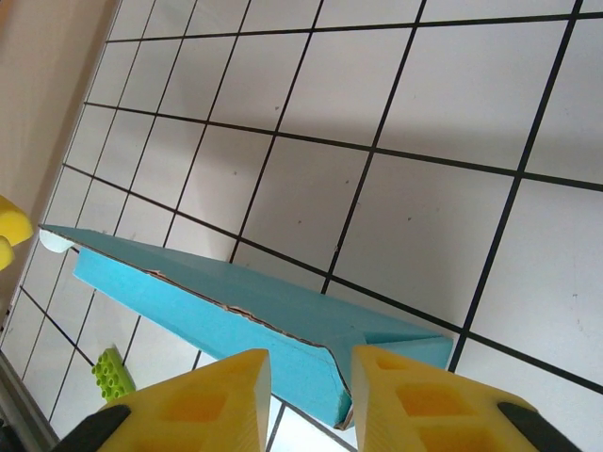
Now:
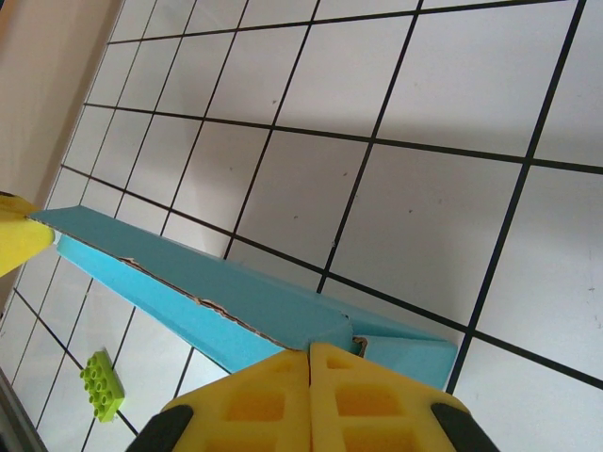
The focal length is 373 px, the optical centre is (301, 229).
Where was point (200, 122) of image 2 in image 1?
[203, 126]
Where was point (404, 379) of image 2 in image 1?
on the gripper
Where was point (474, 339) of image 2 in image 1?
[468, 339]
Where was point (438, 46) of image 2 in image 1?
[436, 59]
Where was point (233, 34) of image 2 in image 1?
[234, 38]
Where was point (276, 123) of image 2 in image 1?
[279, 129]
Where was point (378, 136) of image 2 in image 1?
[378, 145]
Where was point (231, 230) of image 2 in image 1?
[237, 233]
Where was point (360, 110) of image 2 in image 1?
[361, 118]
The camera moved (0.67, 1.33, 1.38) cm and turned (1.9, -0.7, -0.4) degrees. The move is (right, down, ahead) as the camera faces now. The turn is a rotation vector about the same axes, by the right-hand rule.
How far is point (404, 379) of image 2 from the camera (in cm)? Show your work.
Same point in image 1: it moves with the camera, so can't triangulate
Depth by eye ≈ 7.1 cm
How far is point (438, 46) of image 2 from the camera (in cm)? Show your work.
Same point in image 1: (436, 59)
Lens distortion: small
Without the rotation = (436, 59) rotated by (-1.9, 0.7, 0.4) degrees = (440, 74)
Disparity in y = 74 - 46 = 28 px
Pixels from centre = 74 - 229 = -155 px
Depth = (focal length · move down - pixels from centre · move ahead) / disparity = (373 · 1.33 - (-155) · 1.38) / 28 = (496.09 - (-213.9)) / 28 = 709.99 / 28 = 25.4 cm
